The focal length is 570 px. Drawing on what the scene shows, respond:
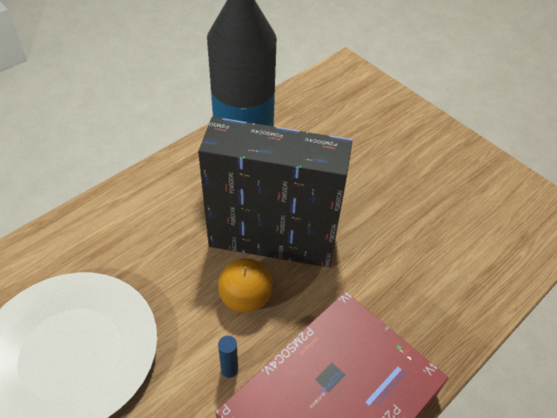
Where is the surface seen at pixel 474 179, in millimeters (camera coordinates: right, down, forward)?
(314, -47, 908)

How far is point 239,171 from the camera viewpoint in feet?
2.213

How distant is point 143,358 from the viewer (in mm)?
689

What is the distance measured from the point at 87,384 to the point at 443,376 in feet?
1.346

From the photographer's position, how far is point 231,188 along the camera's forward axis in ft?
2.303

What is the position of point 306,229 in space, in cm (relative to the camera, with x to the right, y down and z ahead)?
(3.6, 2.6, 73.7)

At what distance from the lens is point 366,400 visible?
623mm

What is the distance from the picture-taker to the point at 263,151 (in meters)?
0.664

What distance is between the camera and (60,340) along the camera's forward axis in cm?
71.4

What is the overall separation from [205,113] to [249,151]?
1609 mm

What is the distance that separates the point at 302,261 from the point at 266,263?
0.166ft

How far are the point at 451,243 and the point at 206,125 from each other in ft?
1.437

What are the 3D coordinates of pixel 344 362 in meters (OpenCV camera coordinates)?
(0.075, 0.175, 0.650)

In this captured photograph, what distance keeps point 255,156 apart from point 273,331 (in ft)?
0.752

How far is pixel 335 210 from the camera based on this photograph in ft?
2.284

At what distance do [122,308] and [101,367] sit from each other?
0.254 feet

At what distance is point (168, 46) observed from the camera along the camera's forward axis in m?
2.474

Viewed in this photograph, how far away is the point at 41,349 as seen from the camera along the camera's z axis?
2.317ft
